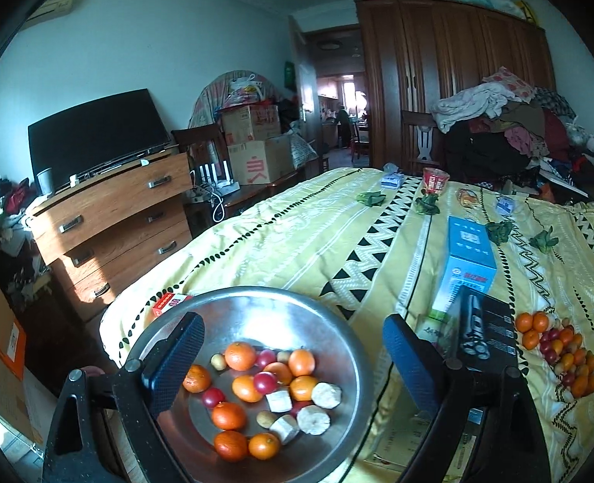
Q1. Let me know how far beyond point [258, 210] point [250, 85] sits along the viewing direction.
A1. roughly 75.2 cm

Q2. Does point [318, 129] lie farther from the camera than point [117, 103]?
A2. yes

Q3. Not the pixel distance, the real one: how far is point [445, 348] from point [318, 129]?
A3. roughly 282.5 cm

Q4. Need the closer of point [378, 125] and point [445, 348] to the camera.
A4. point [445, 348]

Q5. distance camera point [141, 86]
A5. roughly 106.3 cm

